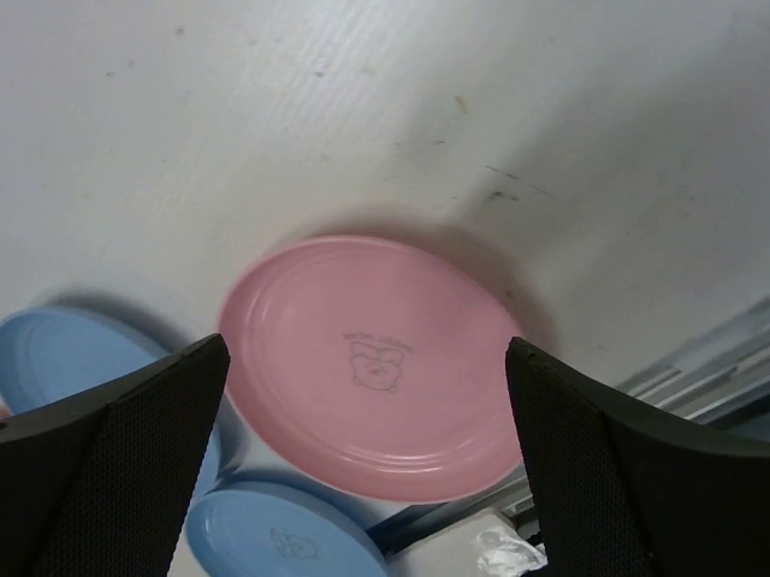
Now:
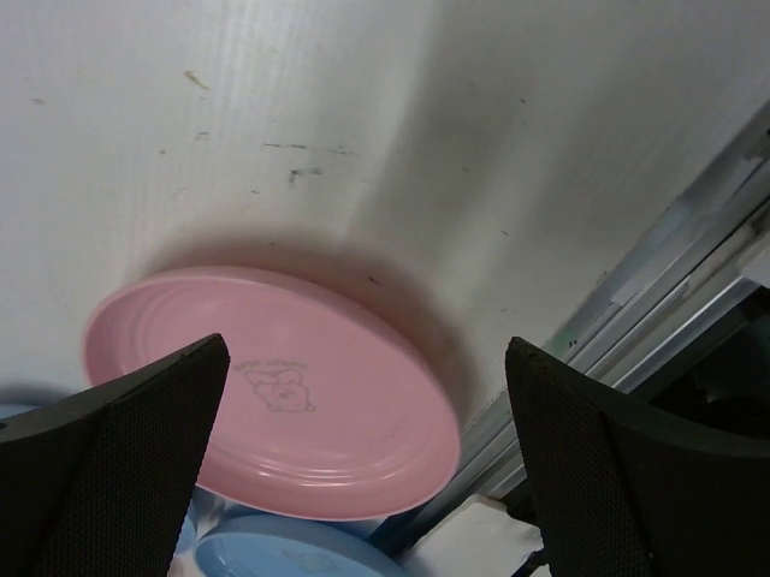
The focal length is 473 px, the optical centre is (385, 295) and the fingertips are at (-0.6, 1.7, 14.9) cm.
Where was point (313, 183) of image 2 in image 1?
[506, 206]
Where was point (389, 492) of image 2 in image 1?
[422, 484]
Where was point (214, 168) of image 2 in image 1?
[432, 170]
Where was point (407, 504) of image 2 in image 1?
[434, 498]
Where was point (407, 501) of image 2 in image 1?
[435, 496]
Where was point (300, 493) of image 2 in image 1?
[338, 466]
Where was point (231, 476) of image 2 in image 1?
[282, 435]
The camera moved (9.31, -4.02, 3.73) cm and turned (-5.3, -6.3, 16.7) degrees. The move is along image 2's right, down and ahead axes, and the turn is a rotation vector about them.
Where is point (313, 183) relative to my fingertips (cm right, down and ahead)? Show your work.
In image 1: (506, 206)
Lens distortion: small
With the camera's turn undone = (506, 206) rotated by (5.3, 6.3, -16.7) degrees = (527, 116)
Disparity in x = 527 − 313 = 214 px
Pixels from centre = 527 − 385 = 142 px
Depth = (focal length × move right − pixels from centre × move ahead) / disparity = (473 × 9.31 − 142 × 3.73) / 214 = (4403.63 − 529.66) / 214 = 3873.97 / 214 = 18.1 cm
Right of the camera = (x − centre x) × depth / focal length = (313 − 385) × 18.1 / 473 = -2.8 cm
Down from the camera = (y − centre y) × depth / focal length = (183 − 295) × 18.1 / 473 = -4.3 cm
From the fingertips = (right, down, depth) − fingertips = (-2.8, -4.3, 18.1) − (-0.6, 1.7, 14.9) = (-2.2, -6.0, 3.2) cm
Would closing now pinch that exact spot? no
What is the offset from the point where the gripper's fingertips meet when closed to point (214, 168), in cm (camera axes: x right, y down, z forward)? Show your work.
In image 1: (432, 170)
Lens distortion: small
With the camera's turn undone = (432, 170) rotated by (5.3, 6.3, -16.7) degrees = (440, 104)
Disparity in x = 440 − 214 = 226 px
Pixels from centre = 440 − 385 = 55 px
Depth = (focal length × move right − pixels from centre × move ahead) / disparity = (473 × 9.31 − 55 × 3.73) / 226 = (4403.63 − 205.15) / 226 = 4198.48 / 226 = 18.6 cm
Right of the camera = (x − centre x) × depth / focal length = (214 − 385) × 18.6 / 473 = -6.7 cm
Down from the camera = (y − centre y) × depth / focal length = (168 − 295) × 18.6 / 473 = -5.0 cm
From the fingertips = (right, down, depth) − fingertips = (-6.7, -5.0, 18.6) − (-0.6, 1.7, 14.9) = (-6.1, -6.7, 3.7) cm
Would closing now pinch that exact spot? no
